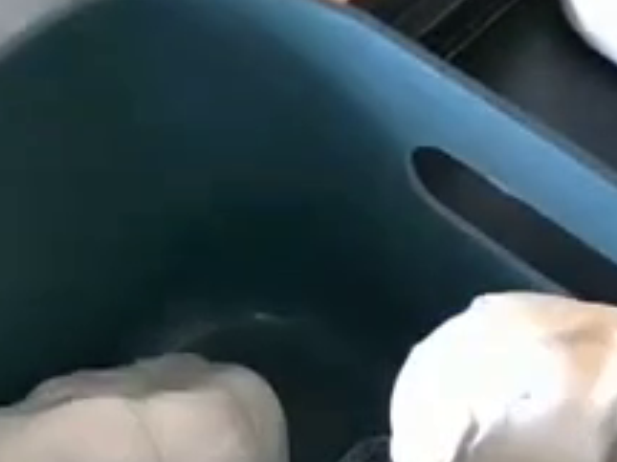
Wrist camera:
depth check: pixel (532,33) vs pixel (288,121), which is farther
pixel (532,33)
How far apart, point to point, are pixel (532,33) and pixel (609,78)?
approx. 0.9 inches
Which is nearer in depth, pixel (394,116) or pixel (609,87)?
pixel (394,116)
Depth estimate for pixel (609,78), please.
approx. 9.3 inches
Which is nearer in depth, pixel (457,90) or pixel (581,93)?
pixel (457,90)
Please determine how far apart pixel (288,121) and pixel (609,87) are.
approx. 4.4 inches
